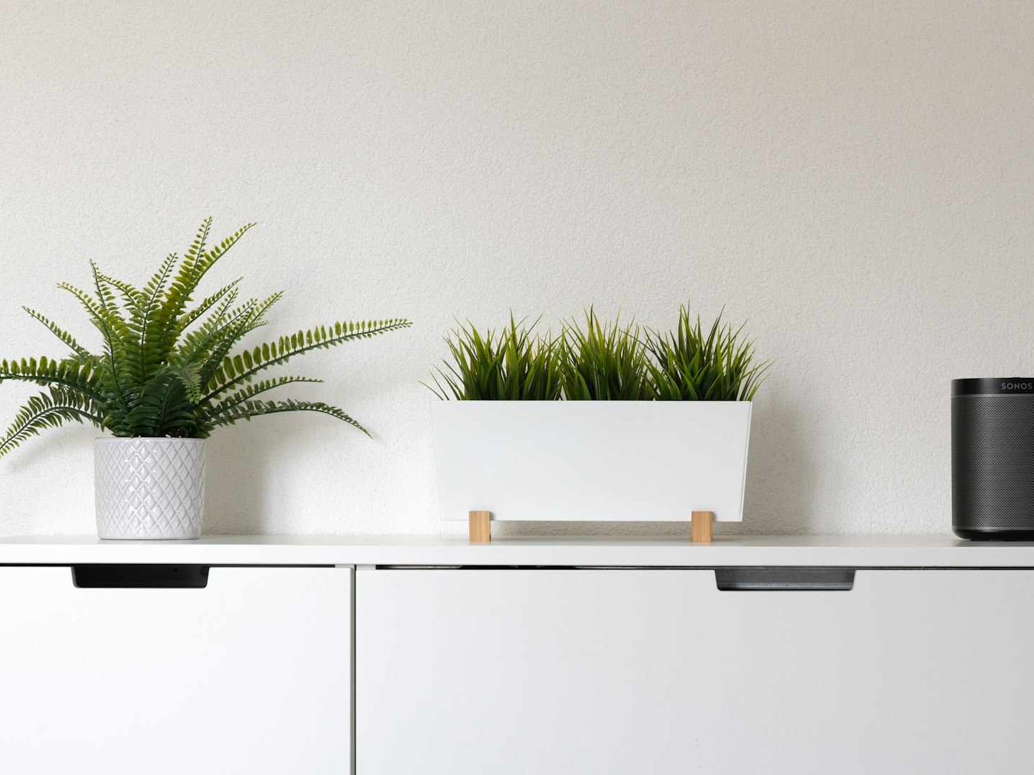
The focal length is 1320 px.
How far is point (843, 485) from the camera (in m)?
1.478
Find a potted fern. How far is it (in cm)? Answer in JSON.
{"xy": [160, 385], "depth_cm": 131.4}
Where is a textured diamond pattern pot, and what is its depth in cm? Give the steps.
Pixel: (148, 486)
Endpoints: (94, 483), (204, 490)
Span in the image = sqrt((204 - 94)^2 + (490 - 483)^2) = 110 px
Physical span ≈ 10.9 cm
Depth = focal length * physical span / span in the image = 1320 * 10.9 / 110 = 130.8 cm
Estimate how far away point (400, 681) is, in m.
1.221
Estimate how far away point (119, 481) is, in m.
1.307
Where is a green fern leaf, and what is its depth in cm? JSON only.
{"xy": [21, 371], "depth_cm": 132.5}
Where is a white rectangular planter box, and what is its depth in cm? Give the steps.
Pixel: (591, 459)
Endpoints: (437, 459), (745, 459)
Span in the image = 745 - 437 = 308 px
Physical span ≈ 30.1 cm
Depth = focal length * physical span / span in the image = 1320 * 30.1 / 308 = 129.0 cm
